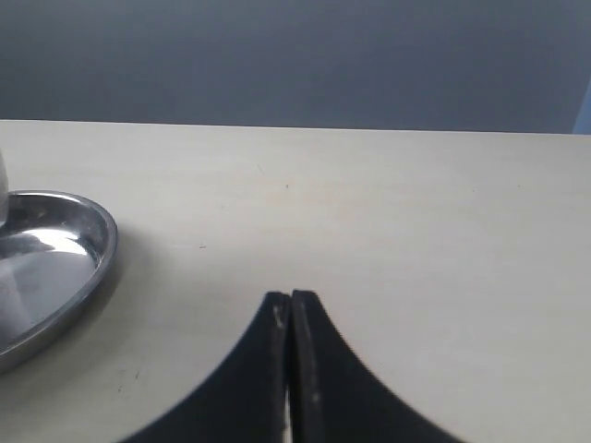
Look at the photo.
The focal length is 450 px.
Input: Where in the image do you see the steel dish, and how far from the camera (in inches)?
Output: (65, 249), 16 inches
